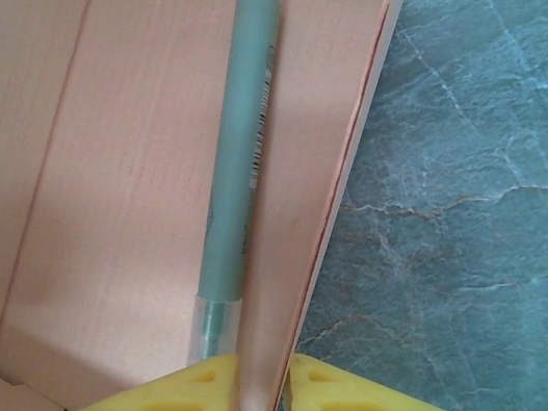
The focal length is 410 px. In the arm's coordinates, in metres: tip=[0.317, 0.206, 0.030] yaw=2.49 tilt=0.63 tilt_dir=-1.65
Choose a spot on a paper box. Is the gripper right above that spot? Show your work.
Paper box: at (101, 183)
Where the gripper would land: (282, 359)
Gap right in the image ≈ -0.056 m
Gap up in the image ≈ 0.049 m
Image right, in the arm's axes = (cos(yaw), sin(yaw)) = (cos(2.49), sin(2.49)) = (-0.795, 0.606)
Image up, in the arm's axes = (-sin(yaw), cos(yaw)) = (-0.606, -0.795)
Move = gap right * image right + gap up * image up = -0.056 * (-0.795, 0.606) + 0.049 * (-0.606, -0.795) = (0.015, -0.073) m
Goal = tip + move = (0.317, 0.206) + (0.015, -0.073) = (0.332, 0.133) m
Length of the move = sqrt(0.015^2 + (-0.073)^2) = 0.075 m
Lined up (within 0.02 m)? 0.075 >= 0.02, so no
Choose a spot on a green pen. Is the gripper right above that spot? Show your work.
Green pen: at (241, 151)
Where the gripper would land: (282, 359)
Gap right in the image ≈ -0.008 m
Gap up in the image ≈ 0.054 m
Image right, in the arm's axes = (cos(yaw), sin(yaw)) = (cos(2.49), sin(2.49)) = (-0.795, 0.606)
Image up, in the arm's axes = (-sin(yaw), cos(yaw)) = (-0.606, -0.795)
Move = gap right * image right + gap up * image up = -0.008 * (-0.795, 0.606) + 0.054 * (-0.606, -0.795) = (-0.026, -0.048) m
Goal = tip + move = (0.317, 0.206) + (-0.026, -0.048) = (0.291, 0.158) m
Length of the move = sqrt((-0.026)^2 + (-0.048)^2) = 0.055 m
Lined up (within 0.02 m)? 0.055 >= 0.02, so no
